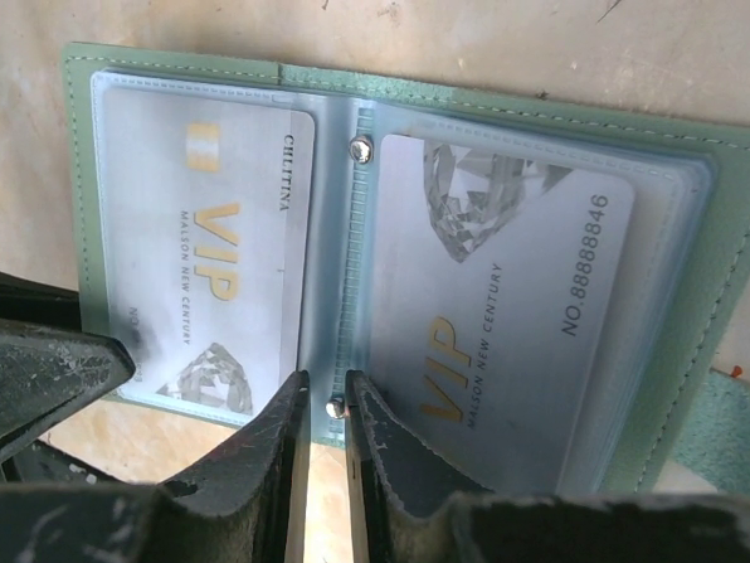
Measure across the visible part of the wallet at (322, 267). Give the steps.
Physical size ≈ 15.6 cm
Edges: (75, 232), (725, 324)
Size in pixels = √((725 - 75)² + (324 - 232)²) = 656 px
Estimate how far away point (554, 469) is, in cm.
12.4
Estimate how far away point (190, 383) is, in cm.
15.9
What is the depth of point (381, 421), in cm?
10.4
